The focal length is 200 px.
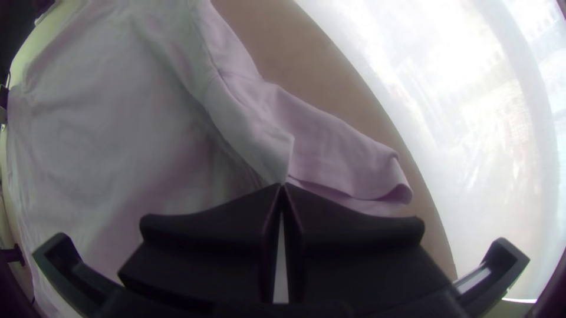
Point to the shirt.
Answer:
(253, 135)

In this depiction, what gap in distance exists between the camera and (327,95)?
0.20m

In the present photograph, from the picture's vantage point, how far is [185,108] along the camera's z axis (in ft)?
0.57

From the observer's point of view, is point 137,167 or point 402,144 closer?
point 137,167

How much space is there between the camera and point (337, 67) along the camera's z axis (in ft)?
0.69

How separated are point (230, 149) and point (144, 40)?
0.18 metres

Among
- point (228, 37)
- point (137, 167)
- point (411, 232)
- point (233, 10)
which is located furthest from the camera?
point (233, 10)

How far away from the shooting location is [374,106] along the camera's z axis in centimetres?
20.7

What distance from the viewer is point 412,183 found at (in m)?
0.19

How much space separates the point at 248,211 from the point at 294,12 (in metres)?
0.24

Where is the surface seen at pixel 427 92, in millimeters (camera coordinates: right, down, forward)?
(208, -61, 234)

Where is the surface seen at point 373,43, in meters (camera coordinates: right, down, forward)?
(0.121, -0.124, 0.234)

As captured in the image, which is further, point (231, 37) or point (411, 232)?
point (231, 37)

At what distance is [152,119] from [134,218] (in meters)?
0.10

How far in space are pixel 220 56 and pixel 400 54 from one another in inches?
9.53

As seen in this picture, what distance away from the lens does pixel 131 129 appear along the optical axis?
159 mm

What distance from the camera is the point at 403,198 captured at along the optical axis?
0.582 ft

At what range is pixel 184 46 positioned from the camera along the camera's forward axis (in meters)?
0.17
